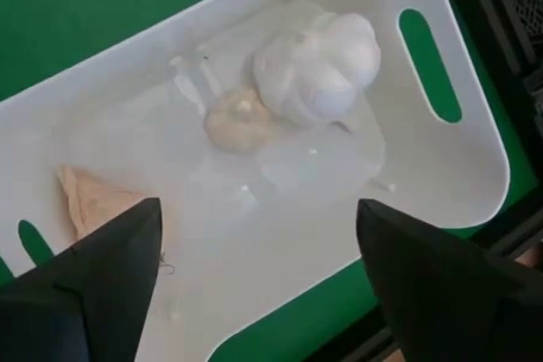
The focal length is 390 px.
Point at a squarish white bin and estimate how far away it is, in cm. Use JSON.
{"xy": [109, 119], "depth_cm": 21.0}
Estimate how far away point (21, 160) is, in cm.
19.8
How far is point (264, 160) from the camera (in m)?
0.227
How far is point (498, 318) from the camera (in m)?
0.058
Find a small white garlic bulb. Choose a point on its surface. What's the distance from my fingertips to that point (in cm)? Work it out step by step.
Where the fingertips would meet: at (259, 215), depth: about 10.9 cm
Small white garlic bulb: at (319, 63), depth: about 17.7 cm
Ahead = object depth - fingertip depth = 17.7 - 10.9 = 6.8 cm
Right of the fingertips: about 3.4 cm
Down from the fingertips: about -5.8 cm
Straight-line distance = sqrt(ahead^2 + right^2 + down^2) = sqrt(6.8^2 + 3.4^2 + (-5.8)^2) = 9.6 cm
